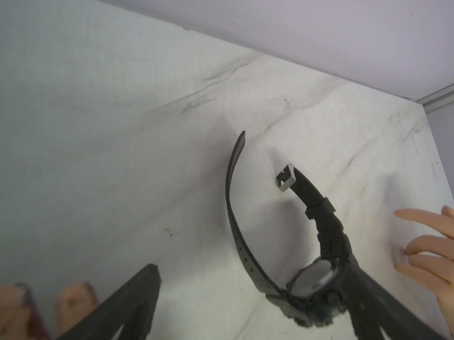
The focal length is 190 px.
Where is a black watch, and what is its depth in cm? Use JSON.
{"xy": [312, 300], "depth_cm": 11.3}
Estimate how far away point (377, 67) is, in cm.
30.3
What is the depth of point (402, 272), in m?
0.215
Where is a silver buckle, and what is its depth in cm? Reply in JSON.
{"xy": [291, 180], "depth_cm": 15.6}
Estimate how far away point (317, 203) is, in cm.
15.5
